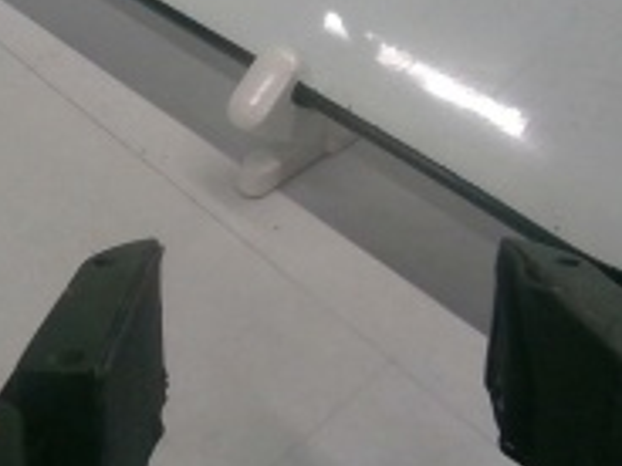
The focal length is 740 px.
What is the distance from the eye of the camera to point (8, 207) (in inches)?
7.70

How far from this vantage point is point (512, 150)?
0.519ft

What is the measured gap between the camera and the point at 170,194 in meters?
0.20

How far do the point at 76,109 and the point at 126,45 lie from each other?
1.36 inches

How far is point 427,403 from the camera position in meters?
0.16

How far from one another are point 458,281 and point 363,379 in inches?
1.44

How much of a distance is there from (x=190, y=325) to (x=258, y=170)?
4.8cm

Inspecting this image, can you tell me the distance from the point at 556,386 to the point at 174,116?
162 mm

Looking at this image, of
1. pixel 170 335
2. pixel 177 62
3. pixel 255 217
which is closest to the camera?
pixel 170 335

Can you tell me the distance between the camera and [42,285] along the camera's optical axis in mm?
179

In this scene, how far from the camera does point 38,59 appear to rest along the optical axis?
239 mm

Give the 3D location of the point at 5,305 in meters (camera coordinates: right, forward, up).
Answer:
(-0.075, 0.175, -0.018)

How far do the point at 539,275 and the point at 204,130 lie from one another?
14.3 centimetres

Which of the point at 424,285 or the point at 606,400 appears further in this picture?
the point at 424,285

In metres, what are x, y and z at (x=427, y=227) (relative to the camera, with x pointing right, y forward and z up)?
(0.030, 0.193, 0.001)

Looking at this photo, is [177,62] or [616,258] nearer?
[616,258]

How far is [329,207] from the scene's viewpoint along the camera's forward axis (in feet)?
0.65

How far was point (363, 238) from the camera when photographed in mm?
191

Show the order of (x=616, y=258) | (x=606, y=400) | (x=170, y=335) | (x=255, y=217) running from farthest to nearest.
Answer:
(x=255, y=217), (x=170, y=335), (x=616, y=258), (x=606, y=400)

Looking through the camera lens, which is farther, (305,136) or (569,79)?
(305,136)

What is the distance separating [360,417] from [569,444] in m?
0.08

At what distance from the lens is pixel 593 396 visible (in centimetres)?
7.7

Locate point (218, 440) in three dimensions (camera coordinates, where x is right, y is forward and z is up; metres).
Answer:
(-0.020, 0.153, -0.044)
